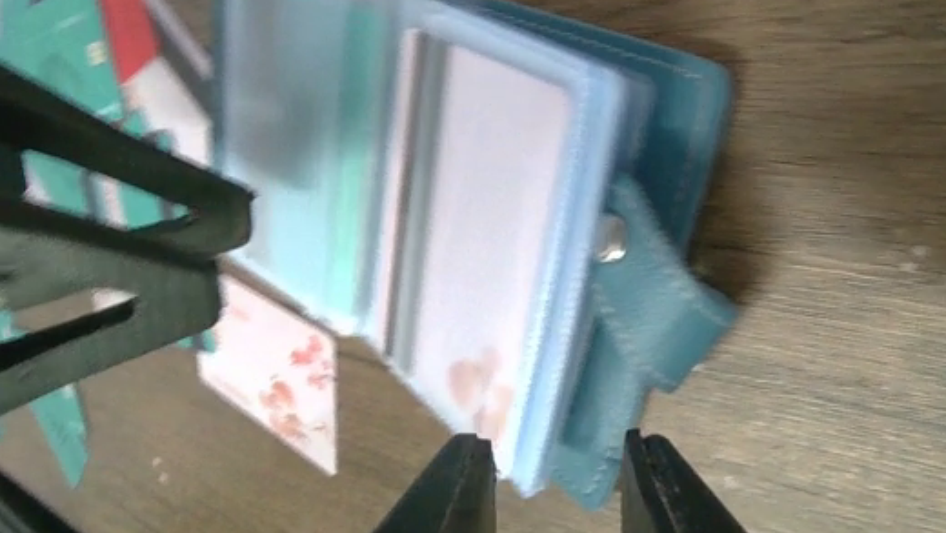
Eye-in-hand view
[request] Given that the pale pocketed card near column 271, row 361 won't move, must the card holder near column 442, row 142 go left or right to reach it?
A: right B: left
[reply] B
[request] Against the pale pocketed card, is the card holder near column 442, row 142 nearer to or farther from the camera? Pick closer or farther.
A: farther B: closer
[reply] B
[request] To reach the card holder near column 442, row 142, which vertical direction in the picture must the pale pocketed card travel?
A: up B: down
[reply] A
